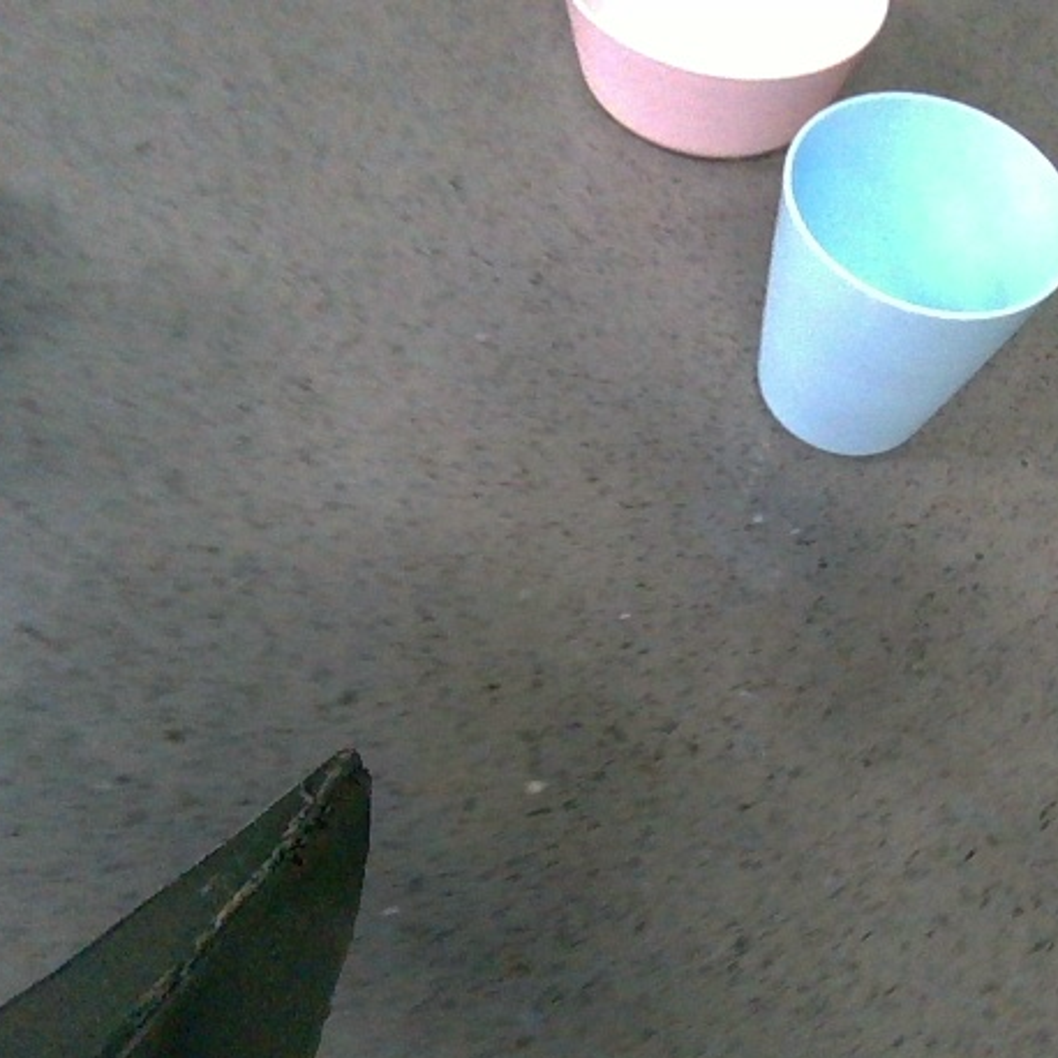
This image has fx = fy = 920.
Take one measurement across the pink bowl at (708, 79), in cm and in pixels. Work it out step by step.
True size ≈ 9.4 cm
Edges: (585, 78), (844, 78)
Size in the image = 844 − 585 = 259 px
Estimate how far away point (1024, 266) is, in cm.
25.0
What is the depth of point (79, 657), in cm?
23.5
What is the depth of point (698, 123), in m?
0.326
